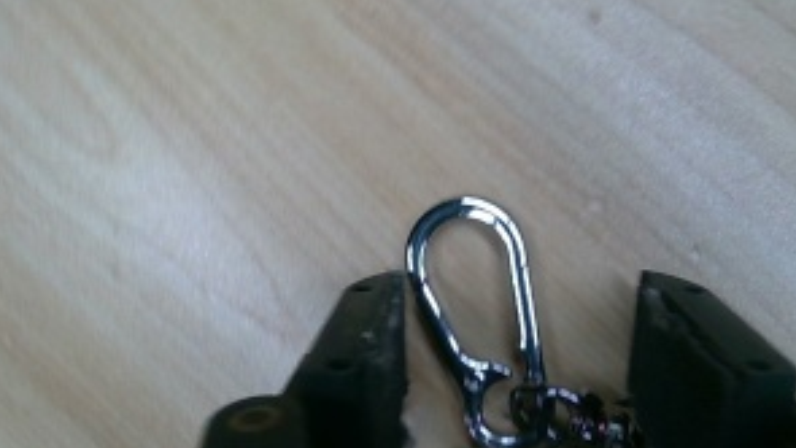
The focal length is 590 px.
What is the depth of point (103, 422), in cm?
11.2
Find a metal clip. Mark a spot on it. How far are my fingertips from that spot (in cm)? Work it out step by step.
Where the fingertips would meet: at (517, 333), depth ≈ 11.2 cm
Metal clip: at (478, 373), depth ≈ 10.9 cm
Forward = object depth − fingertip depth = 10.9 − 11.2 = -0.3 cm
Right of the fingertips ≈ -0.7 cm
Down from the fingertips ≈ 0.7 cm
Total distance = √(forward² + right² + down²) = √((-0.3)² + (-0.7)² + 0.7²) = 1.0 cm
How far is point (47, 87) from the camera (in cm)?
10.9
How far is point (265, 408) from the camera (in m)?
0.068
